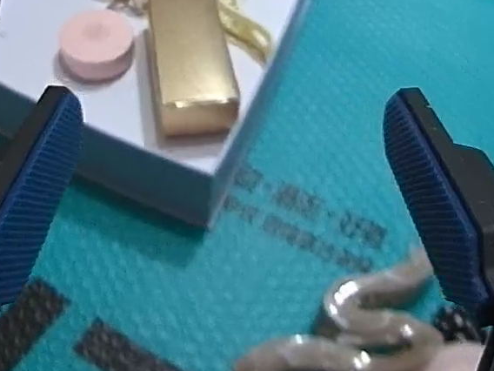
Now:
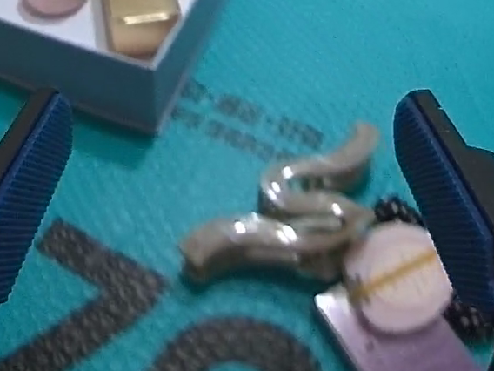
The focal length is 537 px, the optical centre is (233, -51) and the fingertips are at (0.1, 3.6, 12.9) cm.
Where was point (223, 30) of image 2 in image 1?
[282, 104]
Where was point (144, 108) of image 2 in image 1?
[195, 199]
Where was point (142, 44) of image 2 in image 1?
[192, 123]
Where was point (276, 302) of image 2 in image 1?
out of view
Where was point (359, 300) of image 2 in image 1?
out of view
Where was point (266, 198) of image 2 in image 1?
[327, 313]
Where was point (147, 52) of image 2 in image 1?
[198, 132]
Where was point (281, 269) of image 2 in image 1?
out of view
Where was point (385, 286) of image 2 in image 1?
out of view
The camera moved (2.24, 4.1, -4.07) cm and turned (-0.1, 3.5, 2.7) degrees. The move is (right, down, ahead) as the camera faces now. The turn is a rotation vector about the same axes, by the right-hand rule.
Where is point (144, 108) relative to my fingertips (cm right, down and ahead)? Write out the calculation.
Same point in image 1: (195, 199)
Lens distortion: too large to triangulate
Depth ≈ 28.9 cm
Right of the camera ≈ -5.0 cm
Down from the camera ≈ 8.9 cm
From the fingertips = (right, down, depth) − fingertips = (-5.0, 8.9, 28.9) − (0.1, 3.6, 12.9) = (-5.1, 5.3, 16.0) cm
Between the fingers? no
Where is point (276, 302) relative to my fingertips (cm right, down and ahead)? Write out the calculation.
Same point in image 1: out of view, so can't triangulate
Depth ≈ 22.1 cm
Right of the camera ≈ 2.1 cm
Down from the camera ≈ 17.2 cm
From the fingertips = (right, down, depth) − fingertips = (2.1, 17.2, 22.1) − (0.1, 3.6, 12.9) = (2.0, 13.6, 9.2) cm
Between the fingers? no
